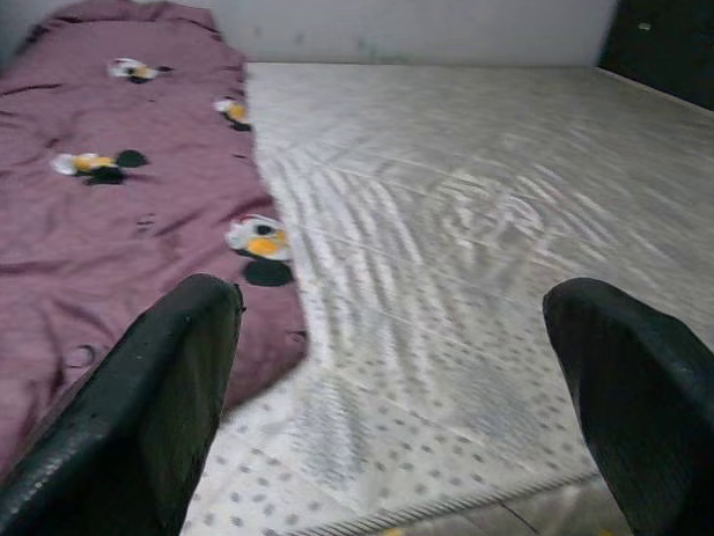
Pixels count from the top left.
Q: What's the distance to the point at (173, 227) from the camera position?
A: 56.7 cm.
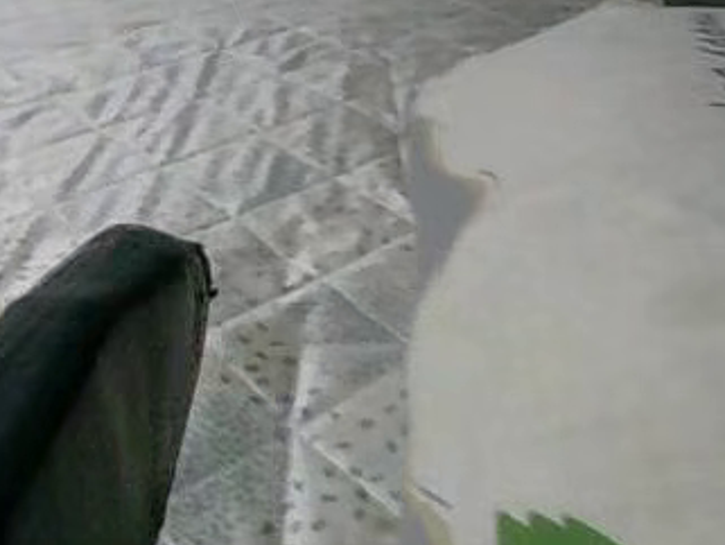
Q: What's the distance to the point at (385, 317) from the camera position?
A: 59.8 cm.
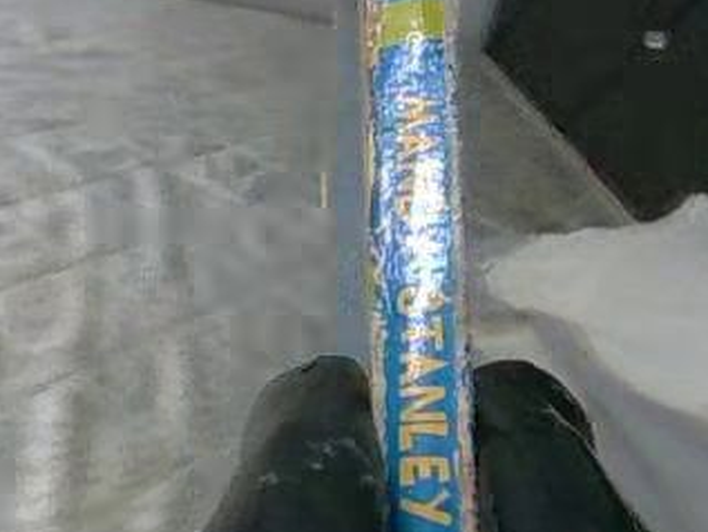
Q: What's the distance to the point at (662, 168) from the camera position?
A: 93.7 cm.
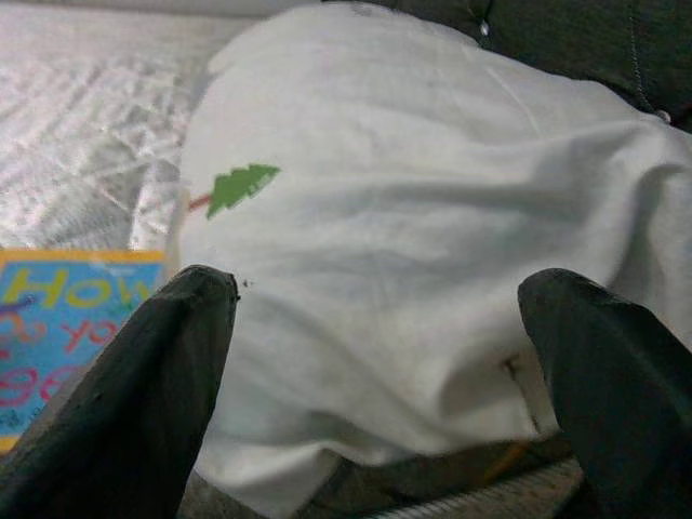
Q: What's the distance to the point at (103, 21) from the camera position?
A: 110.6 cm.
